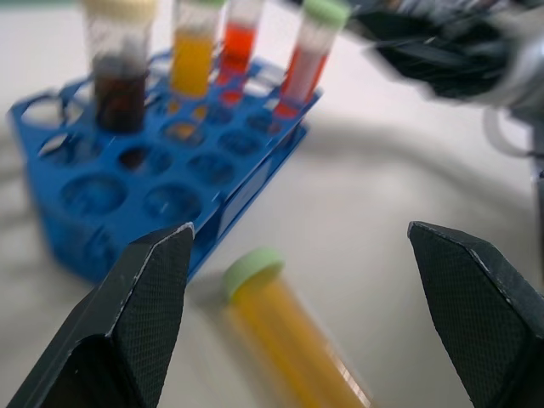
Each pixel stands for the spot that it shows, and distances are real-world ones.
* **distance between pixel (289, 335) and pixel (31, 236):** 15 cm.
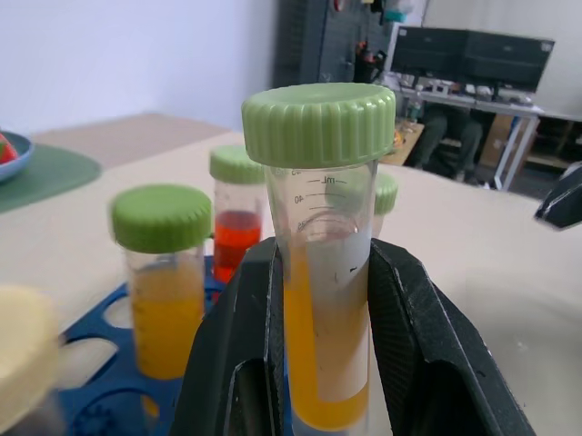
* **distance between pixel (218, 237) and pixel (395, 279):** 15 cm.
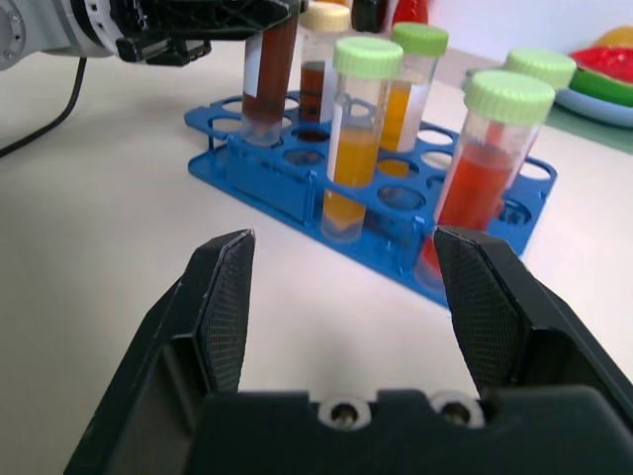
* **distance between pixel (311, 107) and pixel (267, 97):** 5 cm.
